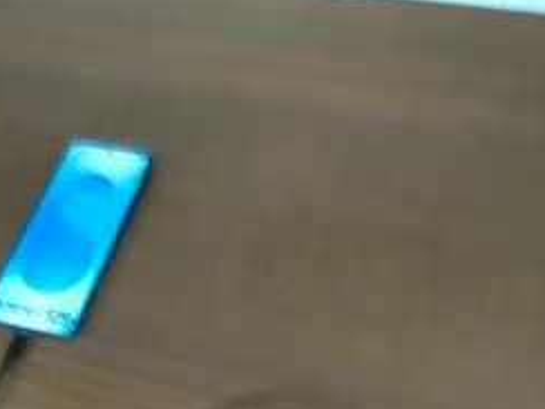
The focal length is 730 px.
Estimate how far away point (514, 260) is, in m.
0.534
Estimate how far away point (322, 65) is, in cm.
66.5
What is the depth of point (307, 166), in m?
0.596
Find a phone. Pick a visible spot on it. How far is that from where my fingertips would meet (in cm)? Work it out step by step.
Where the fingertips would meet: pixel (322, 371), depth ≈ 9.5 cm
Phone: pixel (54, 267), depth ≈ 53.4 cm
Forward = object depth - fingertip depth = 53.4 - 9.5 = 43.9 cm
Right of the fingertips ≈ -19.8 cm
Down from the fingertips ≈ 8.5 cm
Straight-line distance = sqrt(forward^2 + right^2 + down^2) = sqrt(43.9^2 + (-19.8)^2 + 8.5^2) = 48.9 cm
